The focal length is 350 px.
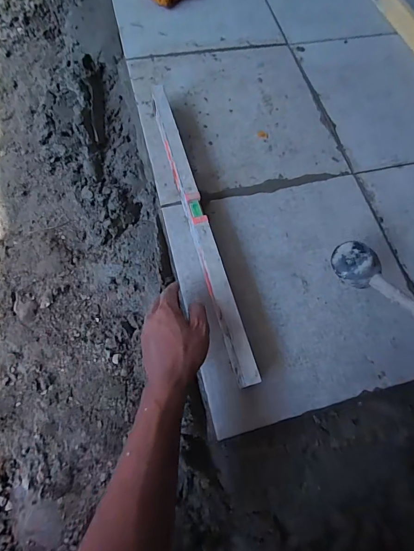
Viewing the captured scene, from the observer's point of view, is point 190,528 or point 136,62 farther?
point 136,62

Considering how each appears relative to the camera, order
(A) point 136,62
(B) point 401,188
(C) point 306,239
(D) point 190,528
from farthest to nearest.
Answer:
(A) point 136,62 → (B) point 401,188 → (C) point 306,239 → (D) point 190,528

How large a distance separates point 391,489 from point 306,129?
2.169 ft

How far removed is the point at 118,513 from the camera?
0.319 m

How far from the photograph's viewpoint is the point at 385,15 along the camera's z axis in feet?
2.913

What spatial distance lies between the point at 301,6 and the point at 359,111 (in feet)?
1.317

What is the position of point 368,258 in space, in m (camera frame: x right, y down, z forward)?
(0.221, -0.024, 0.467)

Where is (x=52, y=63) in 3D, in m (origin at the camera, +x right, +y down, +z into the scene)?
(-0.375, -0.518, 0.832)

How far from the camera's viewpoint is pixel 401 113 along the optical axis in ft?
2.458

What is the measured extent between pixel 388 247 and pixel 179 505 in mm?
543

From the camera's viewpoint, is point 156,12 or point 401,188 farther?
point 156,12

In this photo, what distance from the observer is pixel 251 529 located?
0.474 metres

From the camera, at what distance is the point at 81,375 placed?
57.1cm

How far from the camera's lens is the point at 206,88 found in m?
0.762

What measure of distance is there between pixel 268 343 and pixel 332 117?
1.733 feet

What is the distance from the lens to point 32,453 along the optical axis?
525 millimetres

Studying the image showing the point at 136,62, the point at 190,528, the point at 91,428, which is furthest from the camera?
the point at 136,62

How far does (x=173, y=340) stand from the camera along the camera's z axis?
0.420 meters

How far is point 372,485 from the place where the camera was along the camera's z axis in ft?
1.612

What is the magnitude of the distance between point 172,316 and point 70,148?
18.41 inches

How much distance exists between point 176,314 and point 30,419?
0.995 ft

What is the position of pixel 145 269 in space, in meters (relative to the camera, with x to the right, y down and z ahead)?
(-0.106, -0.012, 0.600)

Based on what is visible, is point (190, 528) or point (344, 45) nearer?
point (190, 528)
